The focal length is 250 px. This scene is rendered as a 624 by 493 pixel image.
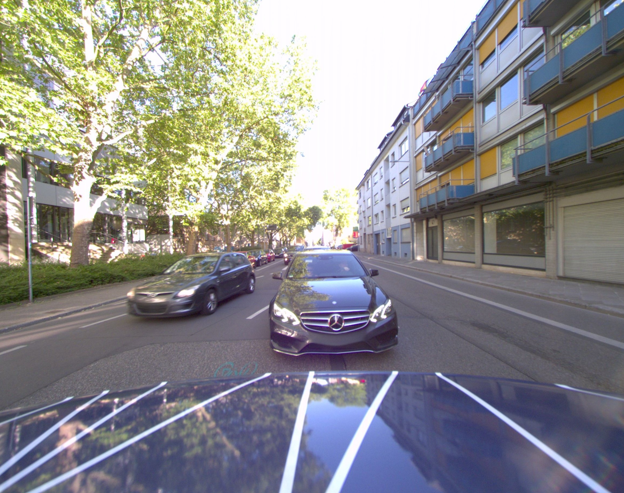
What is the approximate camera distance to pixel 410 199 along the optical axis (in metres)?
22.0

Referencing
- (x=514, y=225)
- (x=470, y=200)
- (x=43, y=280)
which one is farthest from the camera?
(x=514, y=225)

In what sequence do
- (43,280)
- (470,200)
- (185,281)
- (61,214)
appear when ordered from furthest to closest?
(61,214), (470,200), (43,280), (185,281)

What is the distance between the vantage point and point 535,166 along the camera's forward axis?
8072 mm

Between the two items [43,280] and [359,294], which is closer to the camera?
[359,294]

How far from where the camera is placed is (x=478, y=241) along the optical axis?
13.0 metres

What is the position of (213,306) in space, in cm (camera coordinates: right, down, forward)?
(-239, 146, 599)

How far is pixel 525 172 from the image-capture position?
8420mm

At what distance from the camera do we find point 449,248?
16776 millimetres

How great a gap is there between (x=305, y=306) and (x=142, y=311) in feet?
12.6

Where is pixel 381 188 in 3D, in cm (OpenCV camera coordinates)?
(897, -739, 3158)

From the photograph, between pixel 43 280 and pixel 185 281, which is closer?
pixel 185 281

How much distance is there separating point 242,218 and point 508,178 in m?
25.1

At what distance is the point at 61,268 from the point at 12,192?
8.62 metres

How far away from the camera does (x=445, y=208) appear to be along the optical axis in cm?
1443

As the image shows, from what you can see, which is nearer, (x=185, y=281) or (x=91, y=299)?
(x=185, y=281)

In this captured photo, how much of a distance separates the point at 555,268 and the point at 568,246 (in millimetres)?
850

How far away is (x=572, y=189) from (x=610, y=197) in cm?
108

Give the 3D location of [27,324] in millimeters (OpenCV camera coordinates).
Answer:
(-6992, 1914, 6061)

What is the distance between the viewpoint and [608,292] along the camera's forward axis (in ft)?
23.5

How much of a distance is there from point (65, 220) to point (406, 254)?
32122 mm

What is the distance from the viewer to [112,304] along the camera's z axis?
8.14 metres

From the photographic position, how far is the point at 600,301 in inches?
248
